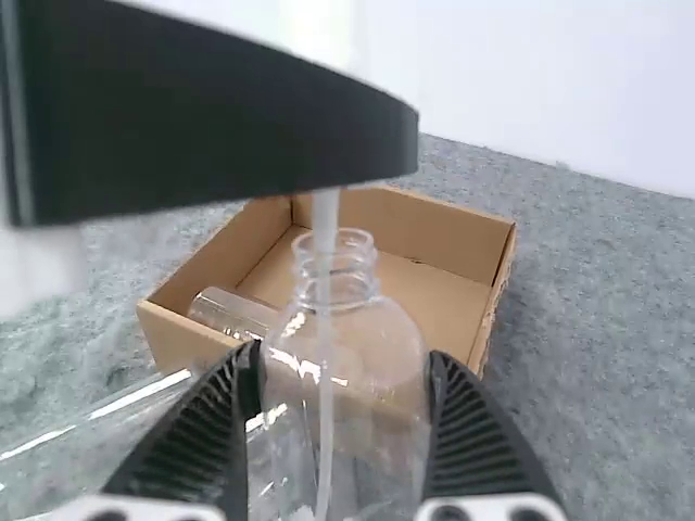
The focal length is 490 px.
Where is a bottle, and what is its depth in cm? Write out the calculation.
Position in the image: (380, 353)
Edge pixels: (261, 377), (424, 372)
Span in the image = √((424 - 261)² + (377 - 372)²) = 163 px
True span ≈ 4.1 cm
Distance from the camera = focal length · true span / span in the image = 490 · 4.1 / 163 = 12.3 cm
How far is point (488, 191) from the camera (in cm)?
40.7
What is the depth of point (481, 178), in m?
0.421
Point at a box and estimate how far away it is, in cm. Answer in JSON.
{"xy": [445, 254], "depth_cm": 32.7}
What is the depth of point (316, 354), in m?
0.119
